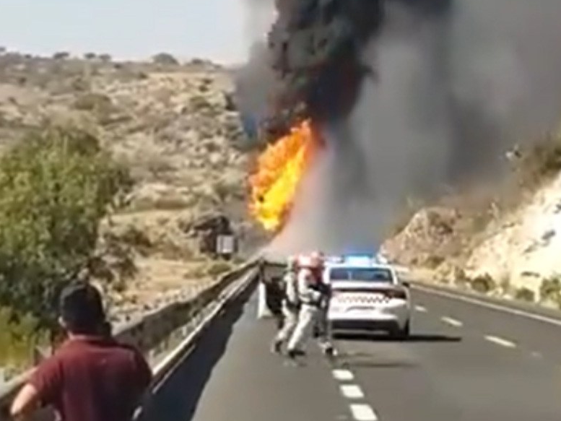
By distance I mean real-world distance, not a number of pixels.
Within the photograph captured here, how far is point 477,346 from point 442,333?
5.07m

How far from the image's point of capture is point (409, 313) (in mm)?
43508

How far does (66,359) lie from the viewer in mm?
9088

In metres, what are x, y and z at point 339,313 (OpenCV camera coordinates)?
(1.08, 1.89, 37.48)

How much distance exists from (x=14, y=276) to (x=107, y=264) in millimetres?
27383

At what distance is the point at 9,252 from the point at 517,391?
66.3ft

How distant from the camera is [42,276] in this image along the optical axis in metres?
44.1

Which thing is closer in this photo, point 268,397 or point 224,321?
point 268,397

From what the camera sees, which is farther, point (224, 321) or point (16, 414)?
point (224, 321)

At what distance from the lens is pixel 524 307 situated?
58917mm

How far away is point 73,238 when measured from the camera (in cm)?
4975

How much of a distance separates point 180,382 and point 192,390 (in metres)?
0.59

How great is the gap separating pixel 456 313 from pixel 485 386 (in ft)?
89.7

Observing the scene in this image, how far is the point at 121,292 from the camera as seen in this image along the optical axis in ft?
223

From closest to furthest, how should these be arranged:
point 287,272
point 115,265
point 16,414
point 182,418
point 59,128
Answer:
point 16,414 → point 182,418 → point 287,272 → point 59,128 → point 115,265

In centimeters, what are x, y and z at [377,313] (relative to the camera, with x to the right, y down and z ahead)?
(178, 189, 3766)

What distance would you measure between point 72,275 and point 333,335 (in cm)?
854

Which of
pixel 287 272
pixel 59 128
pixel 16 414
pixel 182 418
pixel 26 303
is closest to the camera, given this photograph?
pixel 16 414

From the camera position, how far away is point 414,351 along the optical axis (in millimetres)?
34759

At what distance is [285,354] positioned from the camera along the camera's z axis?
3238cm

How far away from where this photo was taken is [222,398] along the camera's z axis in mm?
24101

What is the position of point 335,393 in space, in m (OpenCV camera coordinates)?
(0.66, 2.21, 24.80)

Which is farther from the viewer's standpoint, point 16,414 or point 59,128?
point 59,128
